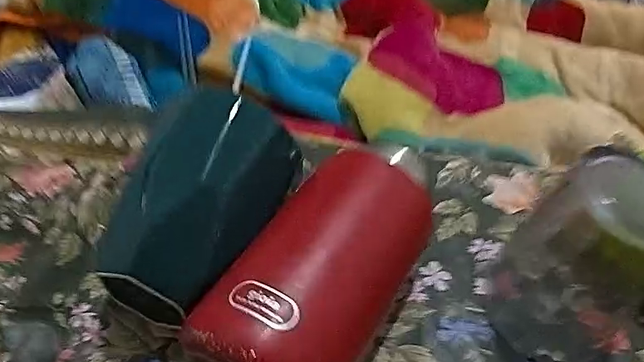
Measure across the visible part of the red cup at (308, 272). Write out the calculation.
True size ≈ 5.7 cm
Endpoints: (252, 243), (388, 314)
Size in pixels = √((388 − 252)² + (314 − 243)²) = 153 px
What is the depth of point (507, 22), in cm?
64.5
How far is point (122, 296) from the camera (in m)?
0.195
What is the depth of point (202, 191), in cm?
18.6
